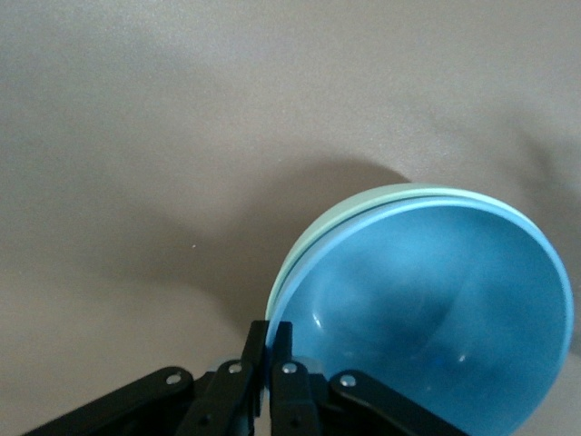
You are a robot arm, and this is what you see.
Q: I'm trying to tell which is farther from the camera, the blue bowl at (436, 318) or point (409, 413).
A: It's the blue bowl at (436, 318).
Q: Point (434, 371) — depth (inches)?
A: That's 7.5 in.
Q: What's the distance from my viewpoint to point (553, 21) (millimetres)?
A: 182 mm, roughly.
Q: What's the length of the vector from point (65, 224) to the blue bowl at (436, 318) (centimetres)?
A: About 21.4 cm apart.
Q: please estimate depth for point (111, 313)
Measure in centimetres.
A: It's roughly 21.1 cm from the lens.
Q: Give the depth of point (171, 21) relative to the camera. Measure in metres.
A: Approximately 0.172 m.
